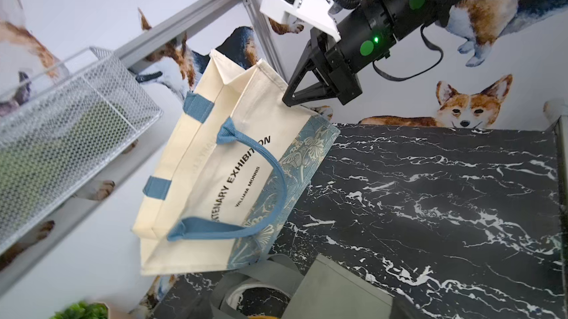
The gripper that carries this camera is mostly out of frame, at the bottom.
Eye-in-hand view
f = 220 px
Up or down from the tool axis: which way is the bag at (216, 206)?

Down.

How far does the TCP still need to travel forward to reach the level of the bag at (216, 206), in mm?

About 253mm.

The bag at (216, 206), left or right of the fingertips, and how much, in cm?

14cm left.

